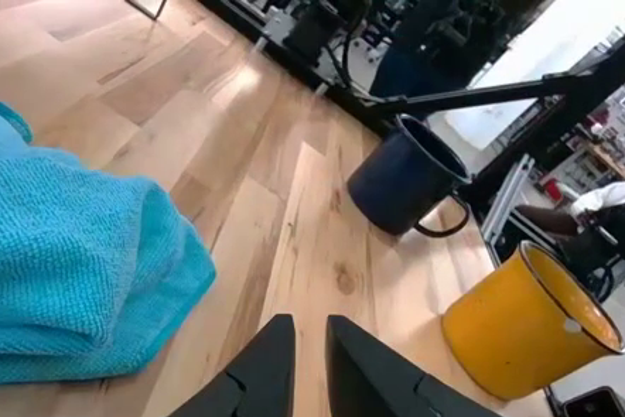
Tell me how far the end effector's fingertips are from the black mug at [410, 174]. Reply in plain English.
From the end effector fingertips to the black mug at [410, 174] it is 37.3cm.
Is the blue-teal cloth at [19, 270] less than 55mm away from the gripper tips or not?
nope
